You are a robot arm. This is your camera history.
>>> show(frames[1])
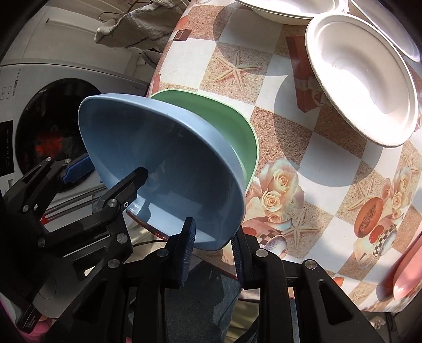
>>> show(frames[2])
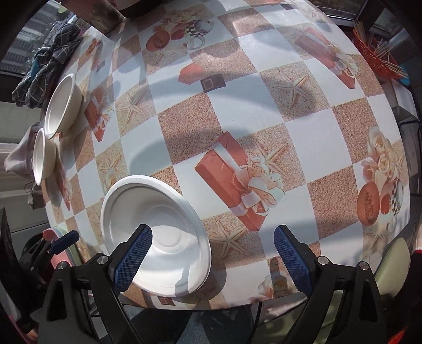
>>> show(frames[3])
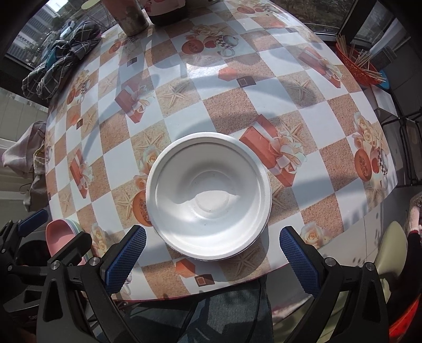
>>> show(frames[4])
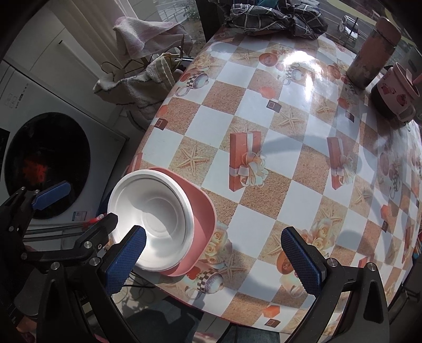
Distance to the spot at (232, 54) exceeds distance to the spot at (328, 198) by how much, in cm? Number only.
6.2

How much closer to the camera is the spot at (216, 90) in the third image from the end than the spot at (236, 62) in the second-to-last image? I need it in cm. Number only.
3.5

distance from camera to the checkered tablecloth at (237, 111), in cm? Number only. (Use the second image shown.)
18.1

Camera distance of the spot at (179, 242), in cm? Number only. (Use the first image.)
8.5

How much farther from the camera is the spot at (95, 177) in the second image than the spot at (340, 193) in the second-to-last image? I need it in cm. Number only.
4.5

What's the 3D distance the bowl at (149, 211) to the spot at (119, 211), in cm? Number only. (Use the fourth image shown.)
4.8

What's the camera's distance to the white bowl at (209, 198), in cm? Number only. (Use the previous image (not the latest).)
20.5

